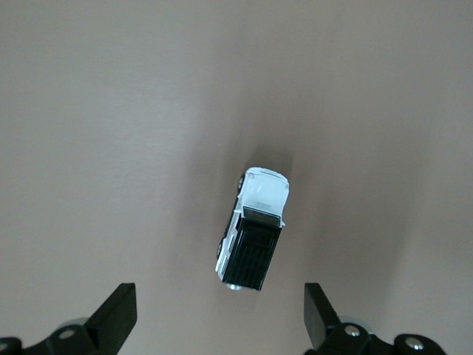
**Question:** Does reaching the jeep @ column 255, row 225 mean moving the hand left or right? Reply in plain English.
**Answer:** Horizontally, the jeep @ column 255, row 225 is offset from the gripper to the right.

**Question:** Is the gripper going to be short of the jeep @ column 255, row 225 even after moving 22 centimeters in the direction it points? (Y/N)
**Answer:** N

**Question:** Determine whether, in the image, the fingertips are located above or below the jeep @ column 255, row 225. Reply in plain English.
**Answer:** In the image, the fingertips are below the jeep @ column 255, row 225.

